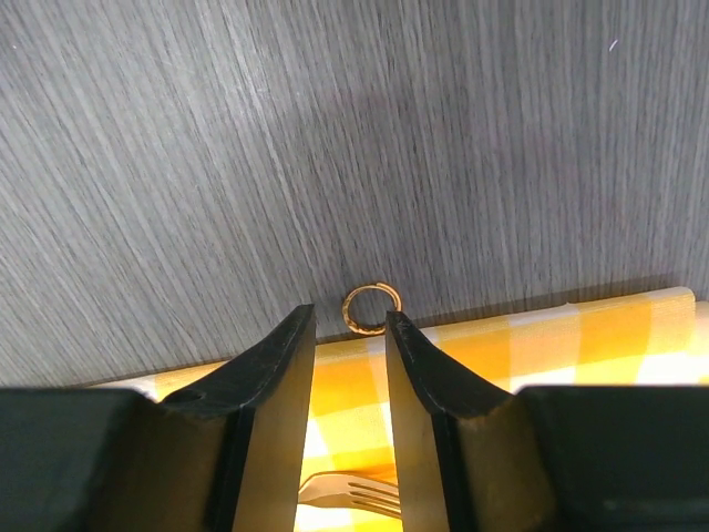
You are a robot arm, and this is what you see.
farther from camera (point [289, 309] vs point [296, 314]): point [289, 309]
point [47, 211] depth (millimeters): 132
camera depth of point [102, 156] (millimeters): 127
depth reading for point [142, 30] (millimeters): 113
